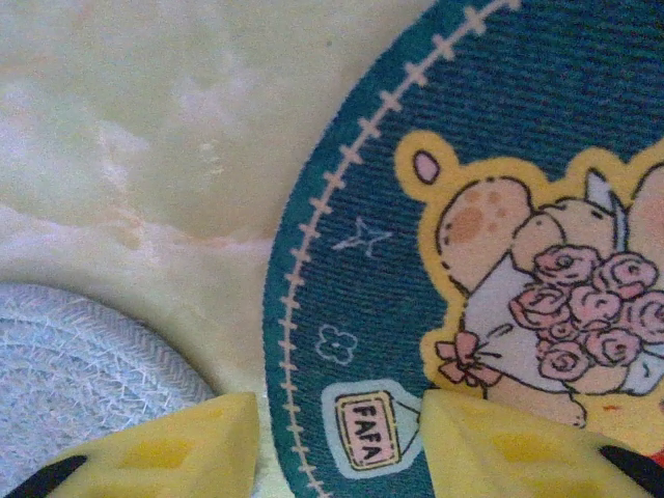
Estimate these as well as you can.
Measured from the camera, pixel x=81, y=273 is ten centimetres away.
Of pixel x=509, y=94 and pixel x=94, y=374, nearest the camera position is pixel x=509, y=94.
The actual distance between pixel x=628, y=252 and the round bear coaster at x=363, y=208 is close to five centimetres.
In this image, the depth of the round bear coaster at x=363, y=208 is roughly seven centimetres.
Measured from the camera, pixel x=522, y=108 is six centimetres away.
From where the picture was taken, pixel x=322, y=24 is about seven centimetres away.
